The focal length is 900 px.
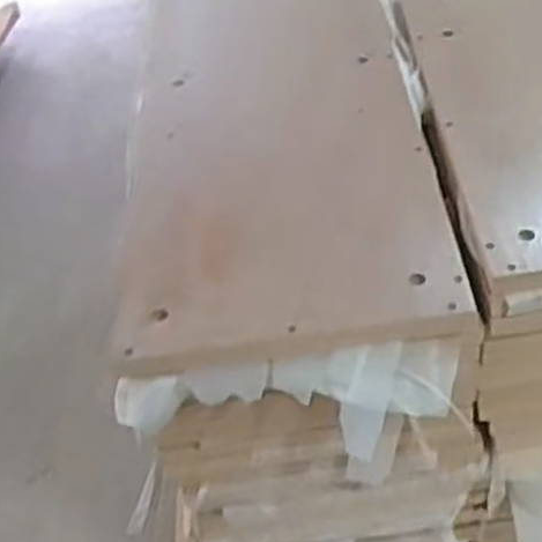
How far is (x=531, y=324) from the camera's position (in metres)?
1.003

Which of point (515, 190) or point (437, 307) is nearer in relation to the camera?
point (437, 307)

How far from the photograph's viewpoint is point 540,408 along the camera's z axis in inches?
45.49

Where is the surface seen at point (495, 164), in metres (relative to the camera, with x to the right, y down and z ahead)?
(0.291, -0.139, 1.142)

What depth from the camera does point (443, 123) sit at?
1247mm

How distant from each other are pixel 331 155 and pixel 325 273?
25.0 cm

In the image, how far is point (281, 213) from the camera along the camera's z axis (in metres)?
1.151

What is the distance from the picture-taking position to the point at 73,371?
1.916 m

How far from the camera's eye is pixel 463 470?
3.962ft

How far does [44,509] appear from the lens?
1.774 m

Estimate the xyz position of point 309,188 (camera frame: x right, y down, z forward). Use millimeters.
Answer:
(51, -108, 1180)

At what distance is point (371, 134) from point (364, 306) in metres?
0.354

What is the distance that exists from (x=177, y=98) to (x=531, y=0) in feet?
1.945

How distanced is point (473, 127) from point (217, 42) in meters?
0.515

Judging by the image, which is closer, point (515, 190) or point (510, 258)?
point (510, 258)

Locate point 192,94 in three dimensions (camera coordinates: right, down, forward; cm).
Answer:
(-11.9, -27.2, 139.8)

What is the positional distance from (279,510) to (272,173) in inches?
17.85

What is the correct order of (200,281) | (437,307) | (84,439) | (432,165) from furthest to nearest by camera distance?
1. (84,439)
2. (432,165)
3. (200,281)
4. (437,307)

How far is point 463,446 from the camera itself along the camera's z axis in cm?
119.3

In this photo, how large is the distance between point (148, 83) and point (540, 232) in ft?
2.303

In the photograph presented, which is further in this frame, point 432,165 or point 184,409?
point 432,165

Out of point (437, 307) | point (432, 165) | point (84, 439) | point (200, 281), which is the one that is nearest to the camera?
point (437, 307)

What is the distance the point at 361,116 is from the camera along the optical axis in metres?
1.286
